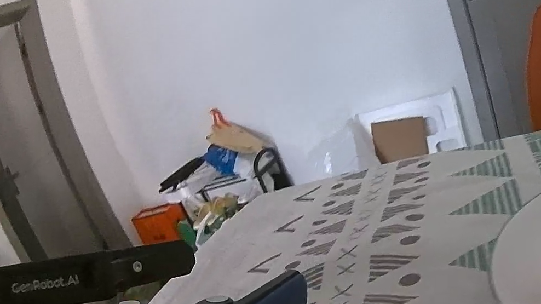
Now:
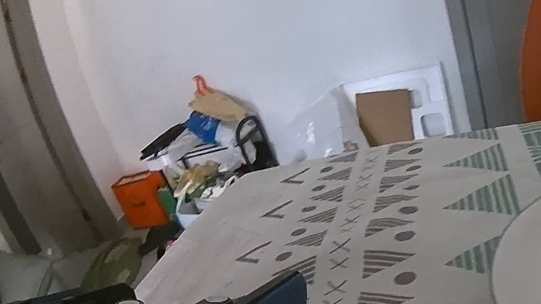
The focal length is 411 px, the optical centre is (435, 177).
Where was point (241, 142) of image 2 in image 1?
[259, 174]
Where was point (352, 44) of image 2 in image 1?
[366, 74]
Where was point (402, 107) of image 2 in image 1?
[417, 134]
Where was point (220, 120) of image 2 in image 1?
[238, 153]
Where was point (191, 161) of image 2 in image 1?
[211, 194]
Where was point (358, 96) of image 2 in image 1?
[374, 125]
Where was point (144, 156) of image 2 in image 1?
[163, 189]
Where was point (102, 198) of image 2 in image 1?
[122, 230]
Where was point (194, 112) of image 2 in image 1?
[212, 145]
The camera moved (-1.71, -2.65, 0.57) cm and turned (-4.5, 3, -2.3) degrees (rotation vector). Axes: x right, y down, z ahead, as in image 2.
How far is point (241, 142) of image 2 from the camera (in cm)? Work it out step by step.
Match in image 1: (259, 174)
Lens distortion: too large to triangulate
Depth ≈ 175.9 cm
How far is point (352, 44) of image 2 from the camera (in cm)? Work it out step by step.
Match in image 1: (366, 74)
Lens distortion: too large to triangulate
Depth ≈ 170.3 cm
